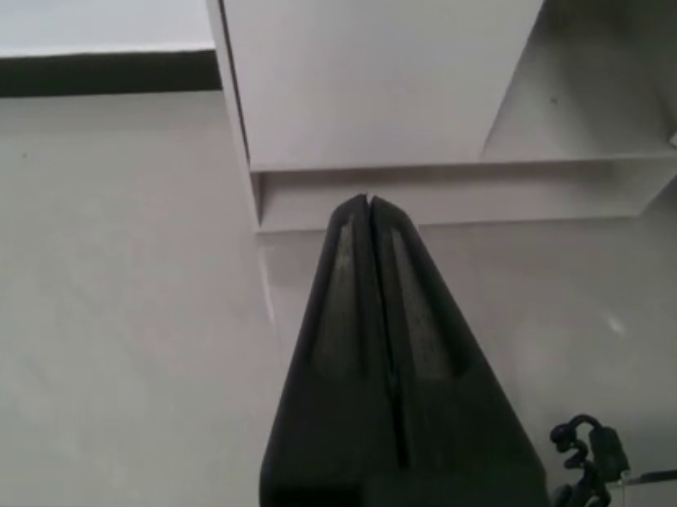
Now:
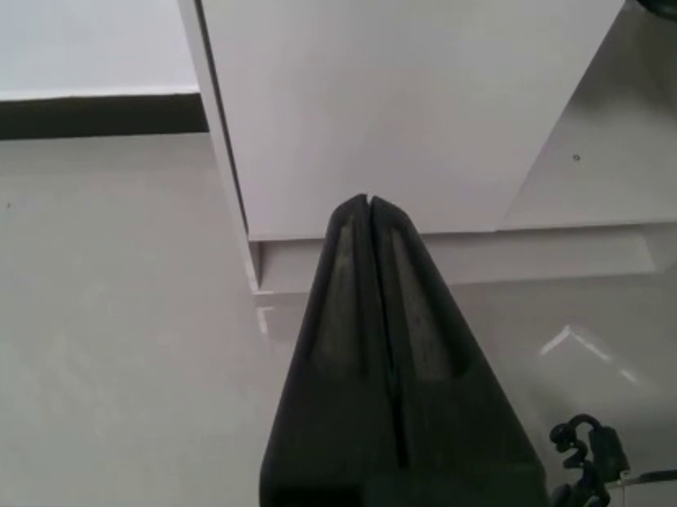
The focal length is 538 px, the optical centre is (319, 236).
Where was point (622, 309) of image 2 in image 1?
[600, 247]
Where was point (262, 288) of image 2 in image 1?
[263, 226]
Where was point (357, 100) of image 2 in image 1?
[348, 20]
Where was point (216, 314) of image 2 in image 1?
[221, 251]
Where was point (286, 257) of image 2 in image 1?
[288, 195]
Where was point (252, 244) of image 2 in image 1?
[254, 176]
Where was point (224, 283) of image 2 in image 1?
[228, 224]
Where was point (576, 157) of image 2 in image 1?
[553, 98]
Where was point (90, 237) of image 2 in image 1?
[102, 184]
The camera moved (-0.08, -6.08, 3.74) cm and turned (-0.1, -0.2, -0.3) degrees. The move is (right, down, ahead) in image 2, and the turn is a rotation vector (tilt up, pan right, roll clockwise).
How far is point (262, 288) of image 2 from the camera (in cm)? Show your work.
Same point in image 1: (263, 226)
Lens distortion: small
Corrected for the turn = (263, 226) rotated by (0.1, 0.2, 0.3) degrees = (265, 225)
Parallax in y = 225 - 288 = -63 px
Pixels from centre = 225 - 236 = -11 px
Depth = (focal length * move down - pixels from centre * move ahead) / parallax = (538 * (-6.08) - (-11) * 3.74) / (-63) = (-3271.04 - (-41.14)) / (-63) = -3229.9 / (-63) = 51.3 cm
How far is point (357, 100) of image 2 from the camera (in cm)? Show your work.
Same point in image 1: (348, 20)
Lens distortion: small
Corrected for the turn = (348, 20) rotated by (0.1, 0.2, 0.3) degrees = (351, 19)
Parallax in y = 19 - 100 = -81 px
Pixels from centre = 19 - 236 = -217 px
Depth = (focal length * move down - pixels from centre * move ahead) / parallax = (538 * (-6.08) - (-217) * 3.74) / (-81) = (-3271.04 - (-811.58)) / (-81) = -2459.46 / (-81) = 30.4 cm
